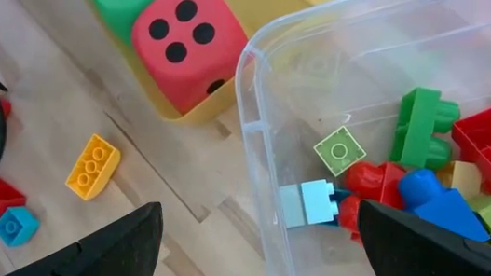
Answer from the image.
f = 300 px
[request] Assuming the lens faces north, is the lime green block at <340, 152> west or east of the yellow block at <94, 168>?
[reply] east
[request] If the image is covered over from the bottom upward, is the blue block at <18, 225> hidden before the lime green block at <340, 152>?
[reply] yes
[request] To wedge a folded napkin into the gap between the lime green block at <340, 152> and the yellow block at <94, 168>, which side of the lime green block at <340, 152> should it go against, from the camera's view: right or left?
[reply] left
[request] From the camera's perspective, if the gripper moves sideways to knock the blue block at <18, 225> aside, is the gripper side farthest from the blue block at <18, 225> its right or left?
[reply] right
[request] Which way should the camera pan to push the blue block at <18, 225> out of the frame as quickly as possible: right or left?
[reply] right
